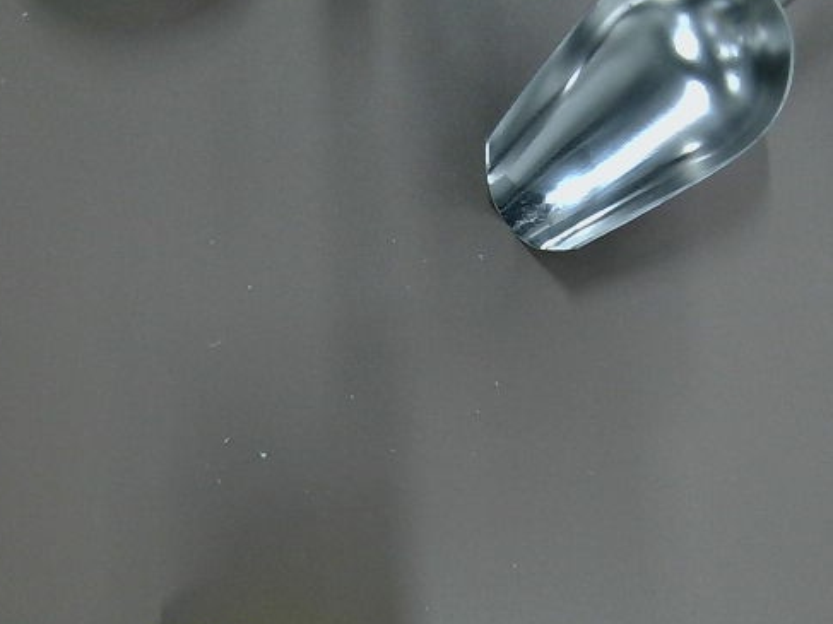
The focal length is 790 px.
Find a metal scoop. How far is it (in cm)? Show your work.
Location: (638, 111)
Edges: (571, 31), (724, 166)
Span in the image = sqrt((724 - 571)**2 + (166 - 31)**2) = 204 px
Physical span ~ 9.3 cm
Distance = focal length * physical span / span in the image = 790 * 9.3 / 204 = 36.0 cm
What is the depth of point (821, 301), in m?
0.376
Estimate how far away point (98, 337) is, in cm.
39.1
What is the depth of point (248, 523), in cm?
38.1
